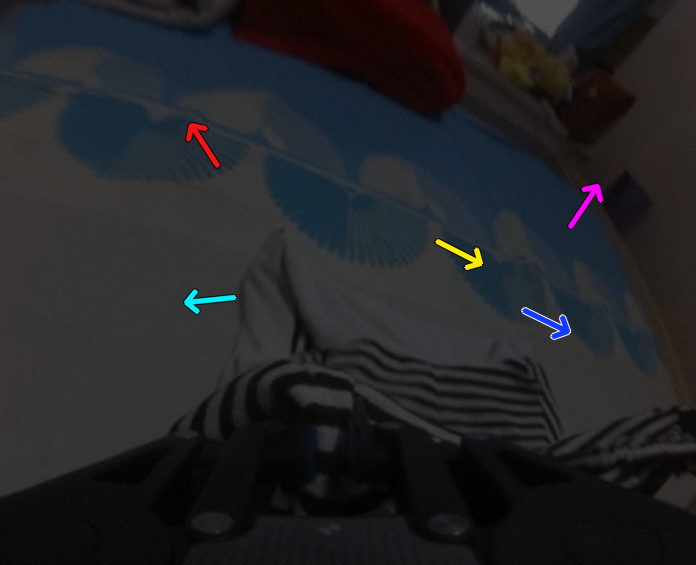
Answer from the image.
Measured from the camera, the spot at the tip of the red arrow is 506 millimetres away.
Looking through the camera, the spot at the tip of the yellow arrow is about 672 millimetres away.
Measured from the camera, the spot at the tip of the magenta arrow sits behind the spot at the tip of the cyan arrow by 1254 millimetres.
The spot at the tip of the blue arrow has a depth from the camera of 712 millimetres.
